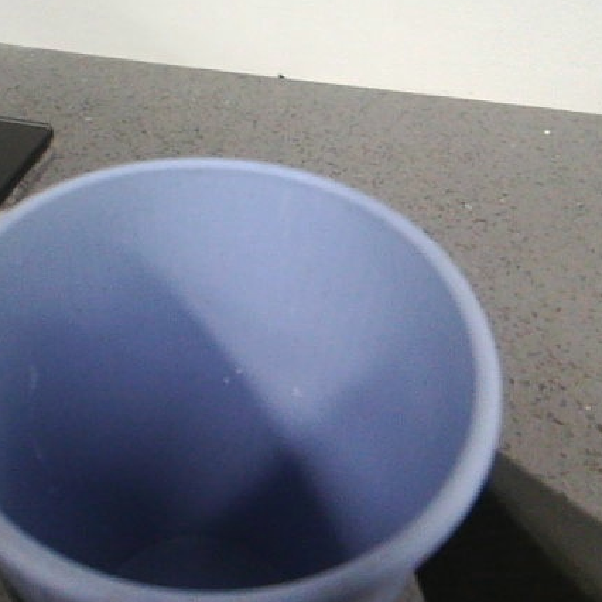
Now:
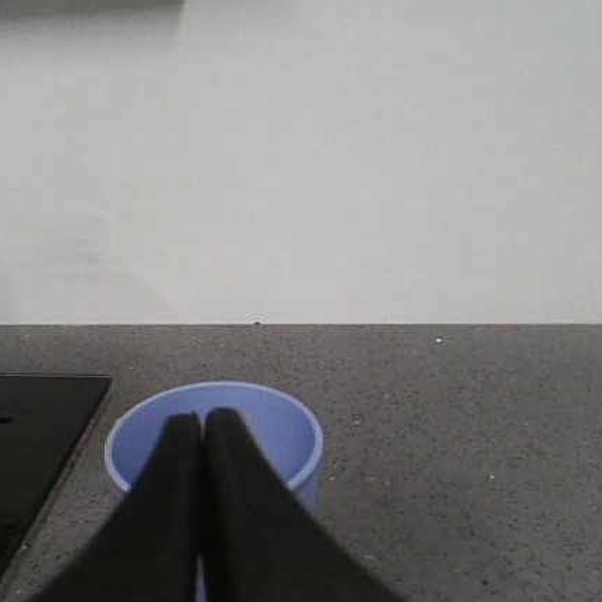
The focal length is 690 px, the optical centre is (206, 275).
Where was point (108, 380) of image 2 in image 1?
[48, 133]
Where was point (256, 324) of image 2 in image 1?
[280, 78]
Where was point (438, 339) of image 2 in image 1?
[548, 131]
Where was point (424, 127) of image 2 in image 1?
out of view
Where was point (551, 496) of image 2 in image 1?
out of view
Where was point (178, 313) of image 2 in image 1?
[170, 48]
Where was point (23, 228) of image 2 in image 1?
out of view
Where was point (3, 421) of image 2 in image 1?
out of view
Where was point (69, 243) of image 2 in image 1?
out of view
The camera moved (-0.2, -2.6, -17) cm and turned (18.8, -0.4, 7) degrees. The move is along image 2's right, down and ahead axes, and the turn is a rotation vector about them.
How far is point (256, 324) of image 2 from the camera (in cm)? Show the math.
Same point in image 1: (280, 78)
Lens distortion: small
Without the rotation = (280, 78) rotated by (-18.8, 0.4, -7) degrees = (272, 301)
Shift in y = 301 - 324 = -23 px
Pixels from centre = 301 - 275 = 26 px
Depth = (focal length · move down - pixels from centre · move ahead) / shift = (690 · (-2.6) - 26 · (-17)) / (-23) = (-1794 - (-442)) / (-23) = -1352 / (-23) = 58.8 cm
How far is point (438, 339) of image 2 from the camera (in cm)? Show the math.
Same point in image 1: (548, 131)
Lens distortion: small
Without the rotation = (548, 131) rotated by (-18.8, 0.4, -7) degrees = (540, 319)
Shift in x = 540 - 438 = 102 px
Pixels from centre = 540 - 206 = 334 px
Depth = (focal length · move right - pixels from centre · move ahead) / shift = (690 · (-0.2) - 334 · (-17)) / 102 = (-138 - (-5678)) / 102 = 5540 / 102 = 54.3 cm
